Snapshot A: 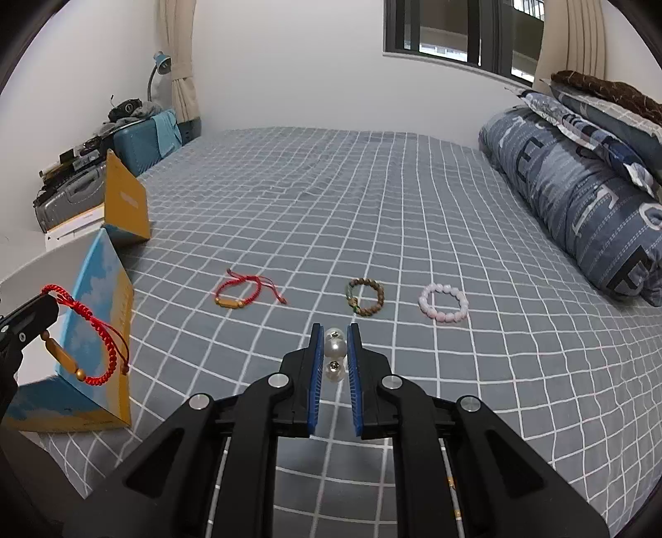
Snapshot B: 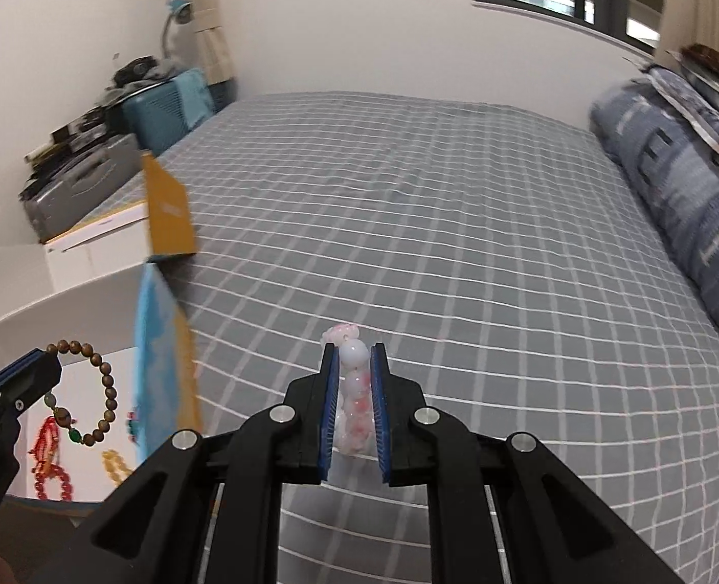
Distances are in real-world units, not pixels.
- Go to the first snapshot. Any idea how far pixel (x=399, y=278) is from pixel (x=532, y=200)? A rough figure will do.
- 0.58 metres
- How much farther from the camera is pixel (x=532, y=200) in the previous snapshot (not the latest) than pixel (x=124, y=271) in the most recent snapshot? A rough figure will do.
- 0.31 metres
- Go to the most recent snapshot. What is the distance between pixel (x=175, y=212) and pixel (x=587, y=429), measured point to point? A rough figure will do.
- 0.58 metres
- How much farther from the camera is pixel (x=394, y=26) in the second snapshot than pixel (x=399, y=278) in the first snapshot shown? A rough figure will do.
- 0.41 metres
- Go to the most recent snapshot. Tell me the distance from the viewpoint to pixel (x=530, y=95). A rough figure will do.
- 0.81 metres
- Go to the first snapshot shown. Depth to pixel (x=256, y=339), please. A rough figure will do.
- 0.27 metres
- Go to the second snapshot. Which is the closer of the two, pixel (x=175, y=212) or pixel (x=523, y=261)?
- Pixel (x=175, y=212)
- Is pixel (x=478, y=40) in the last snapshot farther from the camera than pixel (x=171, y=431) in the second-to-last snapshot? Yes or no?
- Yes
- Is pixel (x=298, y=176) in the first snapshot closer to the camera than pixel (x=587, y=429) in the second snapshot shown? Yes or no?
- No
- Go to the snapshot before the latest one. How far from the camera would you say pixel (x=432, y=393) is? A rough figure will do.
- 0.22 metres
